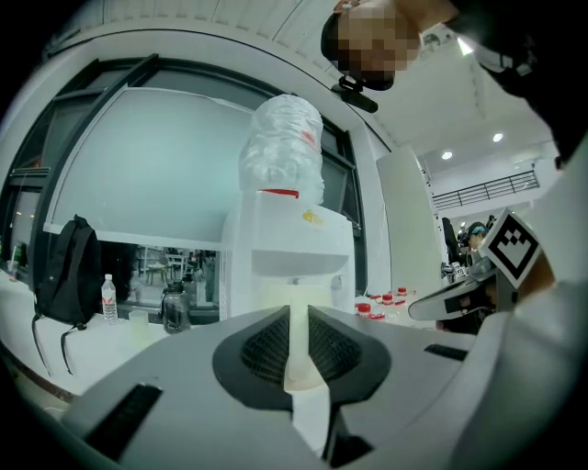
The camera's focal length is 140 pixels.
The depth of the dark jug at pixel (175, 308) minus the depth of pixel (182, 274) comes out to -277 mm.
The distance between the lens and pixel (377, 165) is 1319 mm.
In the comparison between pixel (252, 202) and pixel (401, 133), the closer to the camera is pixel (252, 202).
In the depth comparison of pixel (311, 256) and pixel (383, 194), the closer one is pixel (311, 256).
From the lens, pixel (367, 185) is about 1401 mm away.
